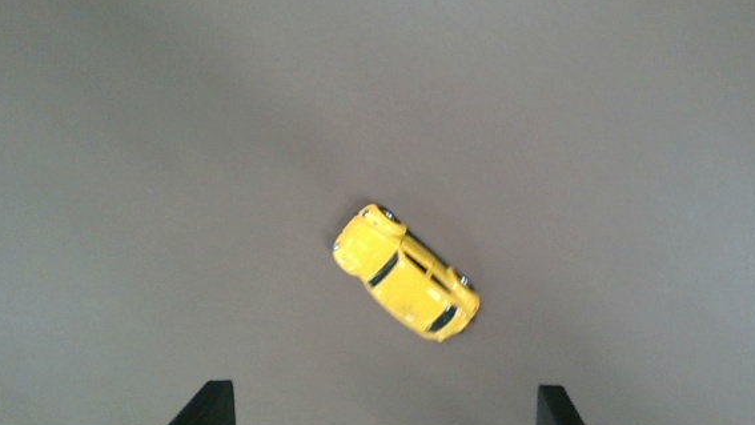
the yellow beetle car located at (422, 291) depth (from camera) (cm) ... 32.7
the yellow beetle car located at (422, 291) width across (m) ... 0.047
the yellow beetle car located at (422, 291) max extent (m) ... 0.104
